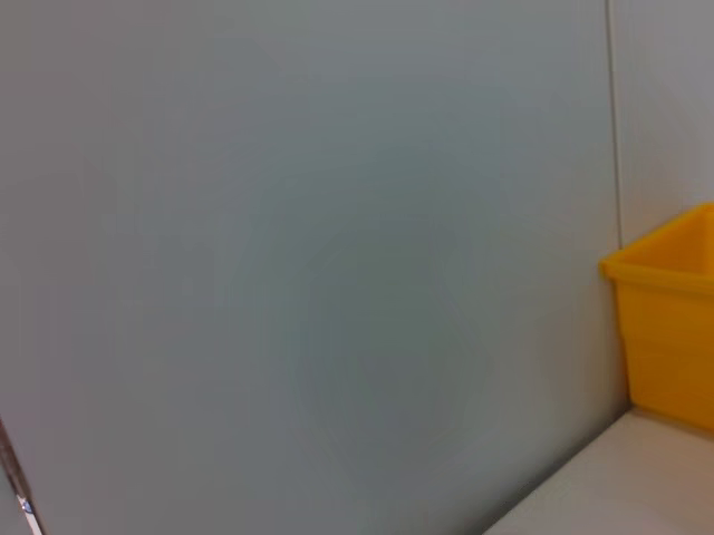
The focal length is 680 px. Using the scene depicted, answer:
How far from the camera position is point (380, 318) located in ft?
1.152

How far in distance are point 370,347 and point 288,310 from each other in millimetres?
57

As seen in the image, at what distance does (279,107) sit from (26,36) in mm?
101

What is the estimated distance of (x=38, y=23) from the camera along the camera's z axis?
0.234 metres

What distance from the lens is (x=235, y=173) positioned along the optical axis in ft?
0.944

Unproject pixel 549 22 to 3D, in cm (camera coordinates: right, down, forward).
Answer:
(11.7, -14.5, 40.0)

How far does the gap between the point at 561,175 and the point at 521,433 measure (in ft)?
0.549

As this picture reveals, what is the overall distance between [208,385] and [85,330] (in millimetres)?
59

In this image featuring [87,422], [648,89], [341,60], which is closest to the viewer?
[87,422]

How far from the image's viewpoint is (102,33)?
24.7 centimetres

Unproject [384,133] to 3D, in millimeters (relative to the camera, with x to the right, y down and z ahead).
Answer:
(17, -68, 334)

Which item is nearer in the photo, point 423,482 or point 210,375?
point 210,375

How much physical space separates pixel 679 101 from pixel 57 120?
1.488 feet

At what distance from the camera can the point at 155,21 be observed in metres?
0.256

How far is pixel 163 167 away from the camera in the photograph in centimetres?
26.8

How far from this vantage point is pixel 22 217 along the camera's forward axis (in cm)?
24.0

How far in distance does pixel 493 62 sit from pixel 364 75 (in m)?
0.092

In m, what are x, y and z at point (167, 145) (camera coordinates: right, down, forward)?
(-0.071, -0.049, 0.268)

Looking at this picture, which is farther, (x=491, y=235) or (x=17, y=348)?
(x=491, y=235)

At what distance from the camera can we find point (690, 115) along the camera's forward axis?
53.2 centimetres

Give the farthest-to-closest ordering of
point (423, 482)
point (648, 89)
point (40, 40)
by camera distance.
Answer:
point (648, 89) > point (423, 482) > point (40, 40)

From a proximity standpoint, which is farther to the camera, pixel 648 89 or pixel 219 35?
pixel 648 89

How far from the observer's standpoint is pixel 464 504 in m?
0.416
